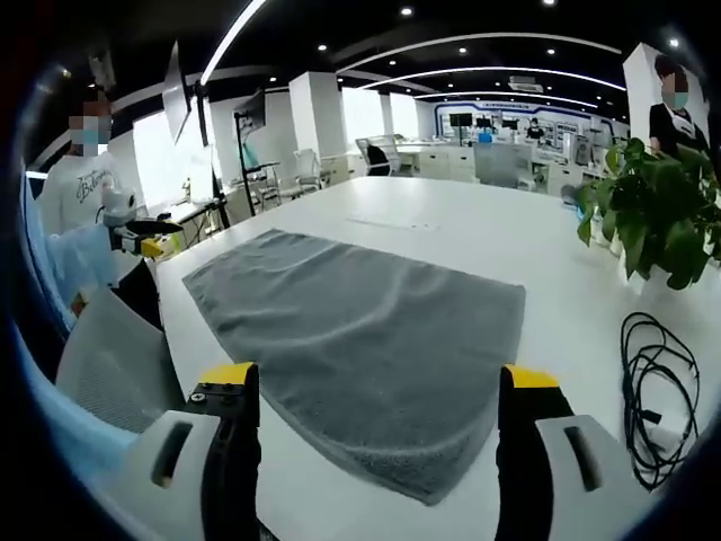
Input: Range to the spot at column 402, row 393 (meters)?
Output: About 0.214 meters from the camera.
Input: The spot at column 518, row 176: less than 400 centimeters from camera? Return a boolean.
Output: true
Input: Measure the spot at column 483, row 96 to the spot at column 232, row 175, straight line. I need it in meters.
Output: 7.229 meters or so.
